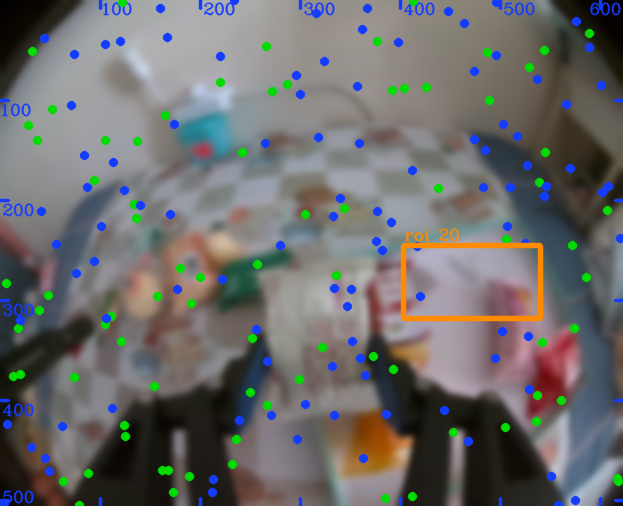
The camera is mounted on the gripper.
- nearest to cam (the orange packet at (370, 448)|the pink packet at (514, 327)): The orange packet
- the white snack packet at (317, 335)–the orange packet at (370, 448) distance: 98 mm
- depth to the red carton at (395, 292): 196 mm
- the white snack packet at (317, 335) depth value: 109 mm
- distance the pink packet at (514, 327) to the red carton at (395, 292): 119 mm
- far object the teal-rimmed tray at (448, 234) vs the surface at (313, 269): The teal-rimmed tray at (448, 234)
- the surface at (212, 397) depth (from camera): 67 mm
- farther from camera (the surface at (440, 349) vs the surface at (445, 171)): The surface at (445, 171)
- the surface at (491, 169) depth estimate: 304 mm
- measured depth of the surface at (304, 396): 104 mm
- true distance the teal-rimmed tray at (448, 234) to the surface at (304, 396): 211 mm
